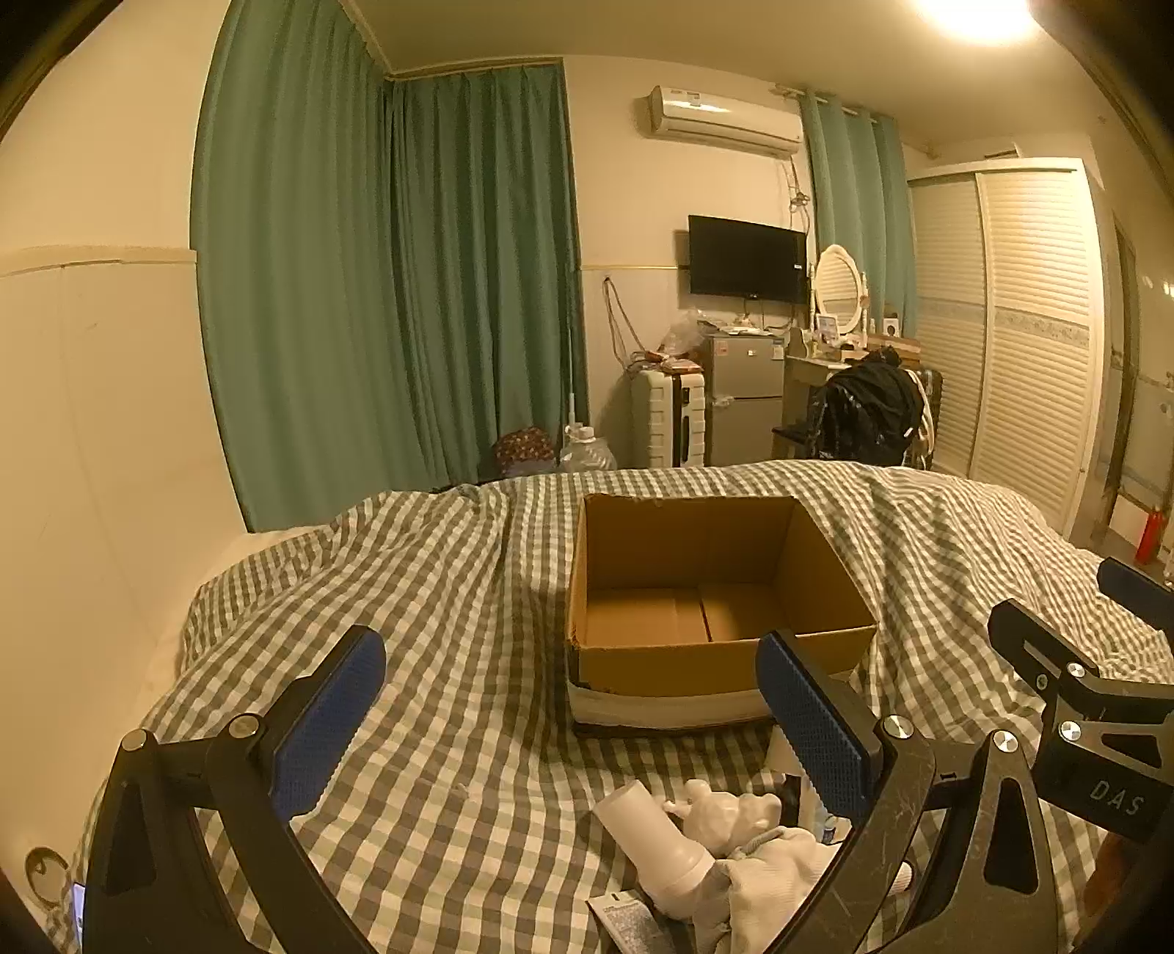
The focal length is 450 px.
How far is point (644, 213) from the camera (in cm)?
201.6
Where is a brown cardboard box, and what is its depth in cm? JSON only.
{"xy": [679, 588], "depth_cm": 46.7}
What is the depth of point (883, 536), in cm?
47.2
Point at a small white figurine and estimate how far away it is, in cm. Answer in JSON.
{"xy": [719, 820], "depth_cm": 22.2}
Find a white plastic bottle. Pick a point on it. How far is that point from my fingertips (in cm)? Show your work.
Where the fingertips would meet: pixel (568, 620), depth ≈ 13.1 cm
White plastic bottle: pixel (585, 452), depth ≈ 181.6 cm
Forward = object depth - fingertip depth = 181.6 - 13.1 = 168.5 cm
Right of the fingertips ≈ 6.2 cm
Down from the fingertips ≈ -23.8 cm
Total distance = √(forward² + right² + down²) = √(168.5² + 6.2² + (-23.8)²) = 170.3 cm
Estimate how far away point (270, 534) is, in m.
0.735
